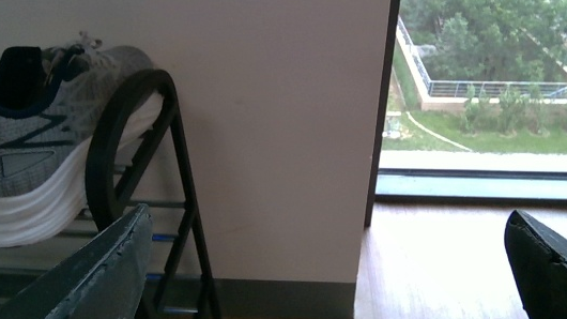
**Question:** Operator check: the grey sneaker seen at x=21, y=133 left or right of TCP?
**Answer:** From what I can see, left.

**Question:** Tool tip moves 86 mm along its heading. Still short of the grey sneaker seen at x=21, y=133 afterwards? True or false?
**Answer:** true

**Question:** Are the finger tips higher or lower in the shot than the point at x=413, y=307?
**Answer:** In the shot, the finger tips appear higher than the point at x=413, y=307.

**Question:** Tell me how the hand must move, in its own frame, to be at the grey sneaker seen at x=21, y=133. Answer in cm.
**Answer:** The gripper should go 20.1 cm to the left, 8.5 cm down and 17.9 cm forward.

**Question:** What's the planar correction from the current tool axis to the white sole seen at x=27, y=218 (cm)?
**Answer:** To center the white sole seen at x=27, y=218 on the tool axis, the gripper moves 20.2 cm to the left and 14.2 cm down.

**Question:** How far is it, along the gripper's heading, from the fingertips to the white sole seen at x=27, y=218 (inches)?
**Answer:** About 6.1 in, forward only.

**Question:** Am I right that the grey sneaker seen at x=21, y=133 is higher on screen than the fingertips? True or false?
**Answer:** True.

